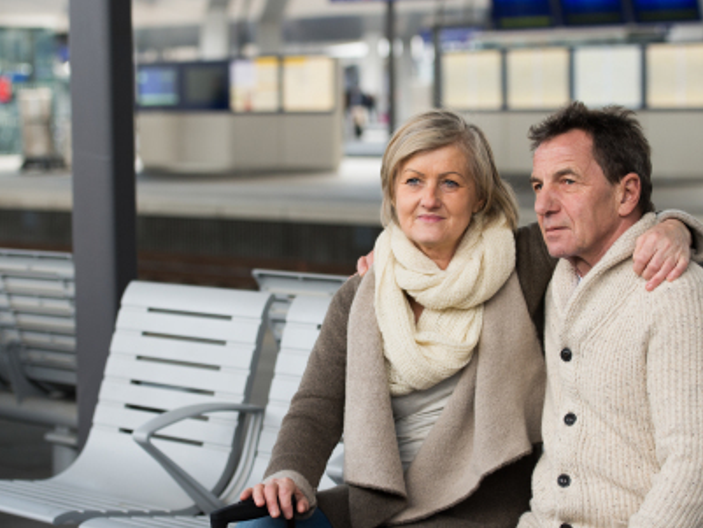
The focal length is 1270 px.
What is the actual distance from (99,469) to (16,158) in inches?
971

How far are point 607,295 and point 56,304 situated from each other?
3.38m

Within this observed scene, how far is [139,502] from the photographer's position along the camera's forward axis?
12.4 feet

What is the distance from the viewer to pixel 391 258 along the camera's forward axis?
2867 mm

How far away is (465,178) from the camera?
2820mm

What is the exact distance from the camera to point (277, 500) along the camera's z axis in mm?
2650

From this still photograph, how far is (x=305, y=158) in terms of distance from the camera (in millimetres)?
21404

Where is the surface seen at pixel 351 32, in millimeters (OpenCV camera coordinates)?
(0, -8393, 45820)

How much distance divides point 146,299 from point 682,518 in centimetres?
223

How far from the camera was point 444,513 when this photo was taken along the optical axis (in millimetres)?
2771

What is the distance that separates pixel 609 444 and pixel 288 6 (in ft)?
100

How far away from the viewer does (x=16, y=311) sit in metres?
5.40

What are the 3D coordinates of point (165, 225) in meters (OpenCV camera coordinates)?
(-1.92, -0.40, 13.01)

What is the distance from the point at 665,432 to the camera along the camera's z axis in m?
2.30

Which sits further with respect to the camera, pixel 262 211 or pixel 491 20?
pixel 491 20

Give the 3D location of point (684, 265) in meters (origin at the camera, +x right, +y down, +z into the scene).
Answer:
(0.61, 0.00, 2.35)

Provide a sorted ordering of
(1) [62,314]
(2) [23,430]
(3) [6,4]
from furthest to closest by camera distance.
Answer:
(3) [6,4]
(2) [23,430]
(1) [62,314]

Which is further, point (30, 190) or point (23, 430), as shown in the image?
point (30, 190)

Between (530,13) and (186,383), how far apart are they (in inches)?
688

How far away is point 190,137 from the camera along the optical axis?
71.6ft

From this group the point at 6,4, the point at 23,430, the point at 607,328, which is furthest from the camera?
the point at 6,4

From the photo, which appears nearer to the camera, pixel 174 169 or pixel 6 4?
pixel 174 169

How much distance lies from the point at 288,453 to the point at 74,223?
1.93m
